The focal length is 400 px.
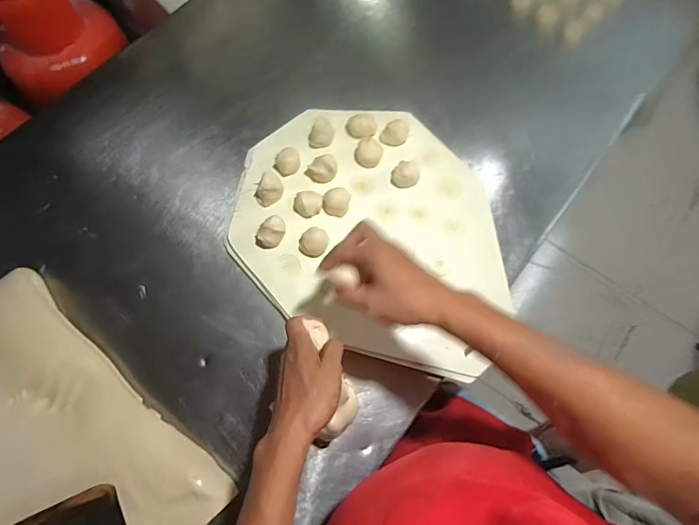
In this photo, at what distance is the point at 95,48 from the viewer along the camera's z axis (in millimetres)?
1039

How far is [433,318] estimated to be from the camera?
0.403 meters

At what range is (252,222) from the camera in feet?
2.156

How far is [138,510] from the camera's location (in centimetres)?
53.0

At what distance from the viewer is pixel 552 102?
78.1cm

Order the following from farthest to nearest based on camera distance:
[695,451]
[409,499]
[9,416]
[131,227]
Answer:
[131,227]
[9,416]
[409,499]
[695,451]

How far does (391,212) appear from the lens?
0.679 metres

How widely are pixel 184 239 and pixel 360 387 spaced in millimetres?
377

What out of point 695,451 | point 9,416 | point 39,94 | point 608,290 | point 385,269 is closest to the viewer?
point 695,451

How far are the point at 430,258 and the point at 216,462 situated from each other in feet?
1.412

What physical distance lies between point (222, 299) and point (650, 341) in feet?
4.868

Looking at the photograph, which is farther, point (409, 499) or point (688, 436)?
point (409, 499)

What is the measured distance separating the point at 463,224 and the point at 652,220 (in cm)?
140.3

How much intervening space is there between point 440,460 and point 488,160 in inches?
21.52

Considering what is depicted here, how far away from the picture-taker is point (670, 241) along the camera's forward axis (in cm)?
165.5

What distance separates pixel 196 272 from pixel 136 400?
20.3cm

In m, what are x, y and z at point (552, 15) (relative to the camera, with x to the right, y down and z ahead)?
(0.512, -0.623, 0.979)

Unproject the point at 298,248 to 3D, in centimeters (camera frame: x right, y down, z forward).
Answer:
(-8.3, -2.3, 64.7)

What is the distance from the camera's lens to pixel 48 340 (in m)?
0.585

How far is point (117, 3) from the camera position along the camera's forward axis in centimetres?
107.3

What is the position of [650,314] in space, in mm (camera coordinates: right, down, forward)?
(1051, 179, 1431)

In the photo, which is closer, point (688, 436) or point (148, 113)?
point (688, 436)

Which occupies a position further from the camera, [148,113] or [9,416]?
[148,113]
